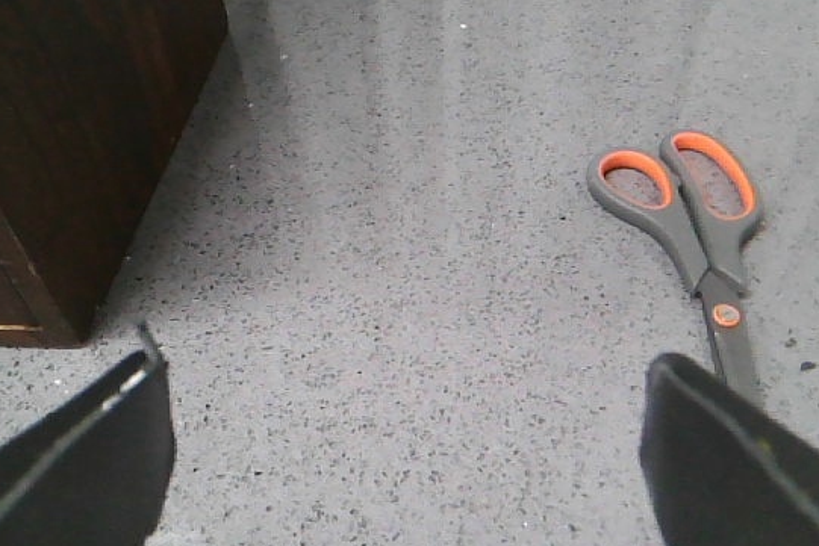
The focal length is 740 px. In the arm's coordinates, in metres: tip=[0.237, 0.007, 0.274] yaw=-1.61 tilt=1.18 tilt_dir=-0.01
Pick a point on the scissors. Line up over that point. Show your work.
Scissors: at (703, 239)
Where the gripper would land: below the picture
Offset right in the picture ≈ 0.119 m
Offset up in the picture ≈ 0.170 m
Picture right, in the arm's axes = (cos(yaw), sin(yaw)) = (cos(-1.61), sin(-1.61)) = (-0.039, -0.999)
Picture up, in the arm's axes = (-sin(yaw), cos(yaw)) = (0.999, -0.039)
Move = offset right × picture right + offset up × picture up = 0.119 × (-0.039, -0.999) + 0.170 × (0.999, -0.039) = (0.165, -0.126) m
Target = tip + move = (0.237, 0.007) + (0.165, -0.126) = (0.402, -0.119) m
Distance to move = √(0.165² + (-0.126)²) = 0.208 m
Lined up before moving (within 0.02 m)? 0.208 ≥ 0.02, so no
